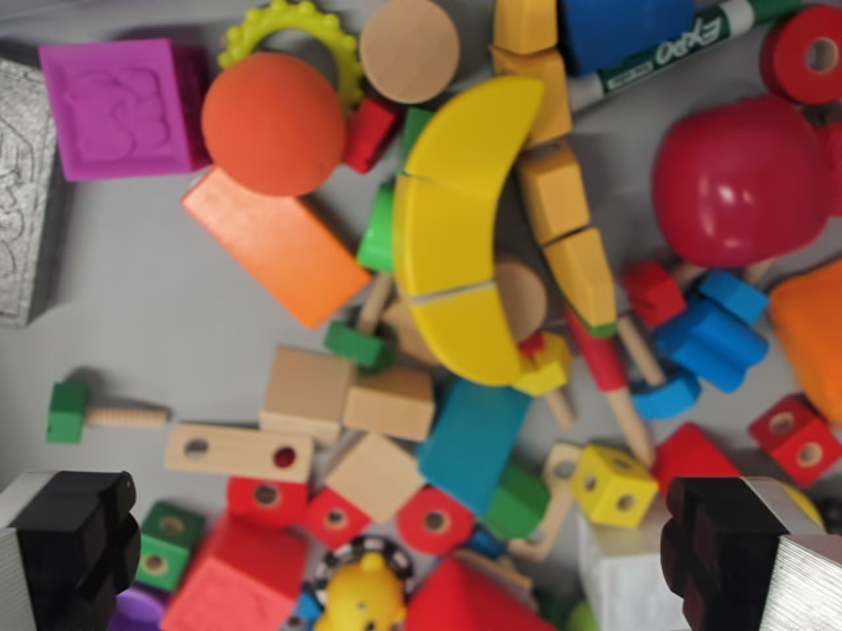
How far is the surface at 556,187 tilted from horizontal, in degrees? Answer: 3
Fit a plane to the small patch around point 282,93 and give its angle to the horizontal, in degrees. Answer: 34
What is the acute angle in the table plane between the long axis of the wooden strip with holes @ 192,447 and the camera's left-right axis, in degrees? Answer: 4
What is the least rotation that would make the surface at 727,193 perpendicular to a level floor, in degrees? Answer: 66
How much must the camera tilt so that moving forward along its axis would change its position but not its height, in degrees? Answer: 72
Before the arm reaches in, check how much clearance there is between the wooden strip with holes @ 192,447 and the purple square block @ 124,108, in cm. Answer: 14.6
